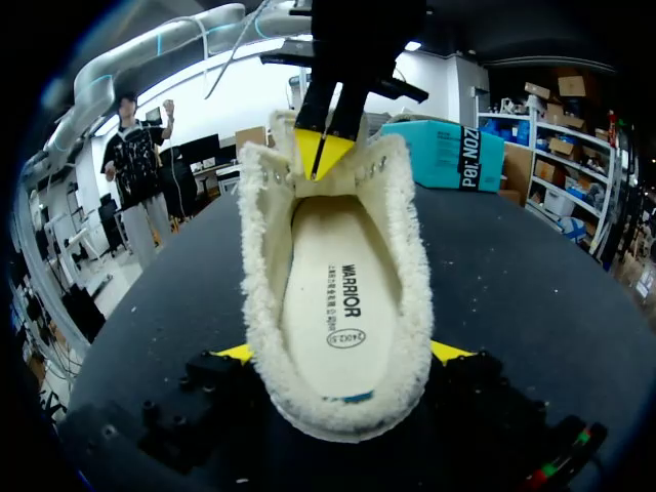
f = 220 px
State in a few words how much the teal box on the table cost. Can't tell from the photo.
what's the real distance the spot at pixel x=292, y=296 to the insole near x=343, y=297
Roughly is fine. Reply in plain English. It's about 0.03 metres.
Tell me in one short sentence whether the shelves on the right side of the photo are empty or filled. The shelves on the right are filled with boxes and other items.
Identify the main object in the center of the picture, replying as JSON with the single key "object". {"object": "shoe"}
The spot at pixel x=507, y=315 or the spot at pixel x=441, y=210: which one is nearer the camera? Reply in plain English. Pretty sure it's the spot at pixel x=507, y=315.
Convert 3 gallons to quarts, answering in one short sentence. 3 gallons is equal to 12 quarts.
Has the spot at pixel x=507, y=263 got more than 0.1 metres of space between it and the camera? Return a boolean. True
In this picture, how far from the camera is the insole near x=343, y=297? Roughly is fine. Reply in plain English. The insole near x=343, y=297 sits about 0.11 metres away.
